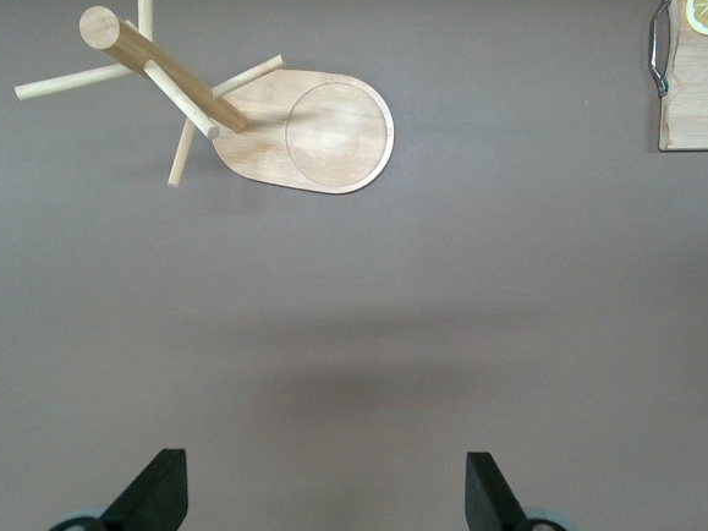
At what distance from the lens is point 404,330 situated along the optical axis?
0.590 meters

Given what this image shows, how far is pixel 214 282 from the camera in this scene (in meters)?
0.594

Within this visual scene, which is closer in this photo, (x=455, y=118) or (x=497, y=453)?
(x=455, y=118)

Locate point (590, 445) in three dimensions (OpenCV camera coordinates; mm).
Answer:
(304, 233, 596)

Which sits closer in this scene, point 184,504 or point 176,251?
point 184,504

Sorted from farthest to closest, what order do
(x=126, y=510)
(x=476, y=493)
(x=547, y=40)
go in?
(x=547, y=40), (x=476, y=493), (x=126, y=510)

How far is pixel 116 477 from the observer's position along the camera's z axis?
2.069 ft

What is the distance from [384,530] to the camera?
62.2 centimetres

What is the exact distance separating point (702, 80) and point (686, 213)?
0.486 ft

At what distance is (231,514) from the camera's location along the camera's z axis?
2.064 feet

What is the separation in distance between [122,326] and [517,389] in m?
0.511

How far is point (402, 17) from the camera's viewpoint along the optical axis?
0.550 m

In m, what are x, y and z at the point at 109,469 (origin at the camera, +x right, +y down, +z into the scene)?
(-0.331, 0.275, 0.629)

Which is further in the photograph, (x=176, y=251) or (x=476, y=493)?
(x=176, y=251)

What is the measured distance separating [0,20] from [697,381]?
0.953 metres

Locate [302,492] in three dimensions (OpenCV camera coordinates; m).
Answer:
(-0.069, 0.303, 0.621)

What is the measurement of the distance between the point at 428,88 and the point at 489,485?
50.9 cm

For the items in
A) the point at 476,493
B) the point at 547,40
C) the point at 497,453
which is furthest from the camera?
the point at 497,453

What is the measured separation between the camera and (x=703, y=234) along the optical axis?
0.561 m

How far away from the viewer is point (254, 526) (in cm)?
63.0

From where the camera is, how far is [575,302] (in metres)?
0.577

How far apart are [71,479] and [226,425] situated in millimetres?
233

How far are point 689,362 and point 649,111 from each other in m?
0.310
